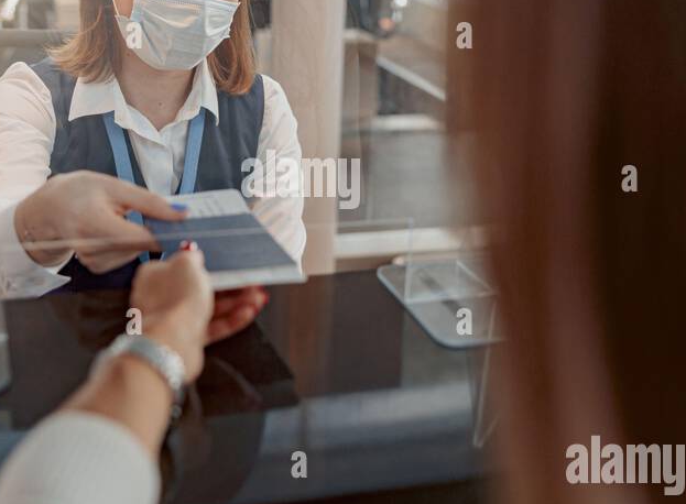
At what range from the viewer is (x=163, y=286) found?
113 cm

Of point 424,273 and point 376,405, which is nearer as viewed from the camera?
point 376,405

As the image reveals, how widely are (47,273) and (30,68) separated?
10.1 inches

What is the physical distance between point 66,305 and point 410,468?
0.47 metres

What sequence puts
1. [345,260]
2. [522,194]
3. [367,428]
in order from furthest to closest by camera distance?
[345,260], [367,428], [522,194]

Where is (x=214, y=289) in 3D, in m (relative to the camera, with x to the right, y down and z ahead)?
(-0.16, 0.05, 1.17)

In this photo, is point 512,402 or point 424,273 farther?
point 424,273

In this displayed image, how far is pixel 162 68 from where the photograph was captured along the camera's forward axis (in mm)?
1199

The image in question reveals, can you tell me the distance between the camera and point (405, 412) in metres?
1.21

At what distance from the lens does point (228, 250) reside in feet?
3.92

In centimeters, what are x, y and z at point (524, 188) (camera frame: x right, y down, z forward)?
(10, -4, 54)

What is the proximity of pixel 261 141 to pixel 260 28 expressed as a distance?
15 centimetres

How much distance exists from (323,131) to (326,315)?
0.28m

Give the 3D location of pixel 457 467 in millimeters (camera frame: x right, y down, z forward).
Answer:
(132, 250, 1130)

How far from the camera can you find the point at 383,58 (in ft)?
5.08

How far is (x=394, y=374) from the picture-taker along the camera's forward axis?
1284 millimetres

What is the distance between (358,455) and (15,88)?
611mm

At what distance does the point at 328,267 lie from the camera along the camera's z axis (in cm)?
141

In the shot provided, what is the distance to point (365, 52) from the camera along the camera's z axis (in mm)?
1538

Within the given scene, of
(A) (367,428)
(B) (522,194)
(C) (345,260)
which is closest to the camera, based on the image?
(B) (522,194)

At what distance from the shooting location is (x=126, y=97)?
119cm

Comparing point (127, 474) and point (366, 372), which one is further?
point (366, 372)

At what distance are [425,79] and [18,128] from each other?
506 millimetres
